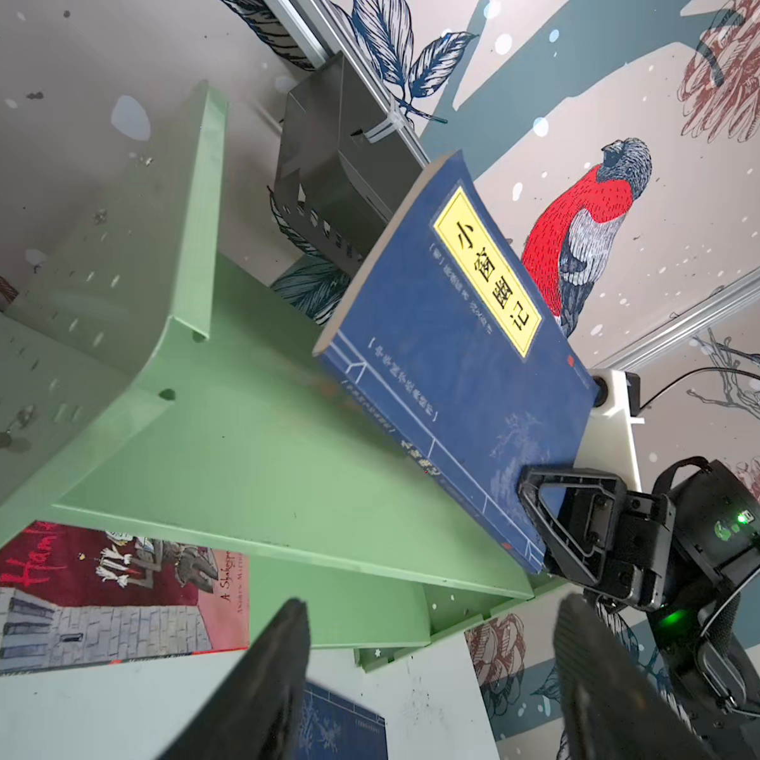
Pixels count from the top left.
Can you tell how far the navy book @ (443,344) is from the camera? Roughly is fine. Reply in plain English.
=> Approximately 0.20 m.
